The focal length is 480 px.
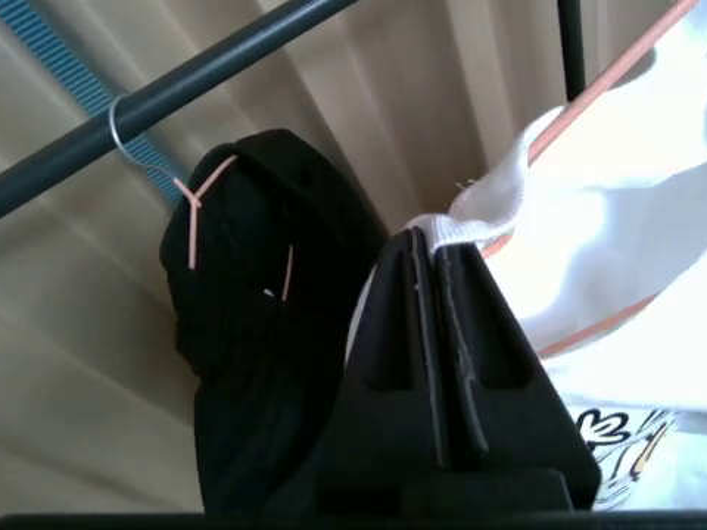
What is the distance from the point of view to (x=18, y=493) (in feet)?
2.21

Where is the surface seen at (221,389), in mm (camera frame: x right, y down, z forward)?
(-91, 87, 343)

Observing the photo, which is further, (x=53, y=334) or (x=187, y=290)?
(x=53, y=334)

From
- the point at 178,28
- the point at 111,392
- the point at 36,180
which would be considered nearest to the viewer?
the point at 36,180

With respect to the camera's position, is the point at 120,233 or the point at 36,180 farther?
the point at 120,233

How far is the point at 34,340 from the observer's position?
60.0cm

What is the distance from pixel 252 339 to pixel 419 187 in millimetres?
519

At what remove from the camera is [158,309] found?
698mm

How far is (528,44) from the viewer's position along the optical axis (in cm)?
66.2

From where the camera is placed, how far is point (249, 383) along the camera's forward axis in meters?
0.36

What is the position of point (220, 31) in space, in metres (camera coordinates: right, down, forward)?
(-0.140, -0.248, 0.519)

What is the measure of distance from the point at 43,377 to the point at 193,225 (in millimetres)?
396

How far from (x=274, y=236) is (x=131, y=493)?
573 mm

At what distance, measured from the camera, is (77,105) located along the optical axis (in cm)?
49.0

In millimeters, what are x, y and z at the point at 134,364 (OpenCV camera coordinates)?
(-304, 140, 693)

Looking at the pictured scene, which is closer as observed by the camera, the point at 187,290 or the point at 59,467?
the point at 187,290

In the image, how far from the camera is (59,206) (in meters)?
0.56

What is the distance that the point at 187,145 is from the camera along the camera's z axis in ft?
1.90

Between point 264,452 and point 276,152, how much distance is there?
0.29 m

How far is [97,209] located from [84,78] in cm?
15.6

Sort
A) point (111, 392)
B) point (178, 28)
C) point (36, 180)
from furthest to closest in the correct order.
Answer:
point (111, 392), point (178, 28), point (36, 180)

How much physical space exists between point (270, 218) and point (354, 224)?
0.331 ft

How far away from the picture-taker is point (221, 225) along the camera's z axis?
0.43 m
